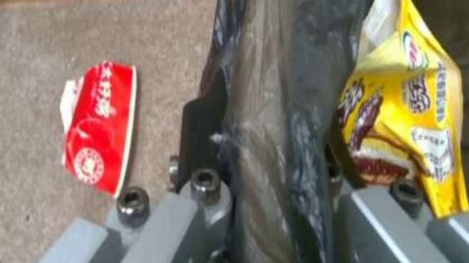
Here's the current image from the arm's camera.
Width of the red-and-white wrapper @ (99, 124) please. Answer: roughly 9.9 centimetres
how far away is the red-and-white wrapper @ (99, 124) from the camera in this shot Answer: roughly 53.0 centimetres
